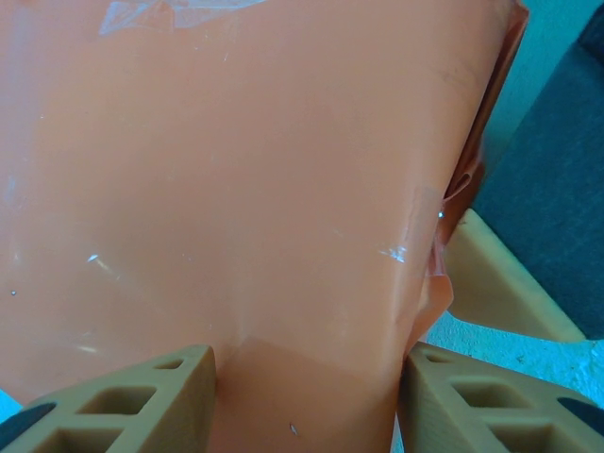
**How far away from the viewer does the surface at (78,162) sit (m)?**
Approx. 0.124 m

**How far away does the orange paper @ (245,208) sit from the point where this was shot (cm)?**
Approx. 9.6 cm

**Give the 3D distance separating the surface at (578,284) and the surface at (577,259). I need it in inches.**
Approx. 0.2 in

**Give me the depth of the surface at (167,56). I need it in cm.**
Approx. 11.8 cm

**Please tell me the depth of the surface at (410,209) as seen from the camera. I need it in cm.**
Approx. 7.9 cm

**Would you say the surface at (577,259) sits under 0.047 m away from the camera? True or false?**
False

